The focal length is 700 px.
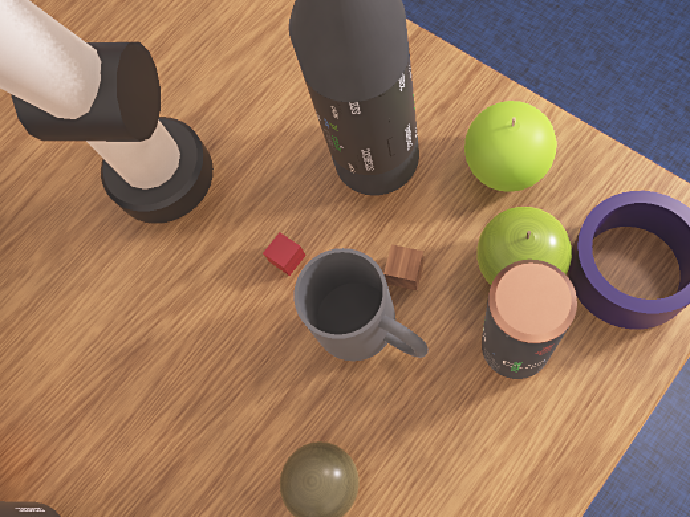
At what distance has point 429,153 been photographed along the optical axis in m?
0.614

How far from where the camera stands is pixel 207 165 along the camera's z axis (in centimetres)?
62.0

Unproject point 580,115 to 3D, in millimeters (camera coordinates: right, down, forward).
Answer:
(525, -318, 1538)

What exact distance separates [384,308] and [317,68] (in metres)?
0.169

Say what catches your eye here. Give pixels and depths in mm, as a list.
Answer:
- block (404, 267): 555 mm
- can (526, 317): 419 mm
- mug (349, 304): 574 mm

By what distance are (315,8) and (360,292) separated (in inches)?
9.58

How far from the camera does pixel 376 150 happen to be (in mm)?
532

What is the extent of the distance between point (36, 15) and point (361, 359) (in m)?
0.330

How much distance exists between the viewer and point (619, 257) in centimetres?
55.8

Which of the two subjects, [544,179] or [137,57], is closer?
[137,57]

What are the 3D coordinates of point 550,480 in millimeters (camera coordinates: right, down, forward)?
(150, 162, 511)

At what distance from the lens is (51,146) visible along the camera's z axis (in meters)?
0.674

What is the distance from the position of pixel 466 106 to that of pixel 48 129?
13.56 inches

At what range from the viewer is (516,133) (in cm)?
53.4

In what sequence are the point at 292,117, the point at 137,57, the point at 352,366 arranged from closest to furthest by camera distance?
the point at 137,57 < the point at 352,366 < the point at 292,117

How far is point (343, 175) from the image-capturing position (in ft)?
1.960

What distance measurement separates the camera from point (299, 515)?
487 millimetres
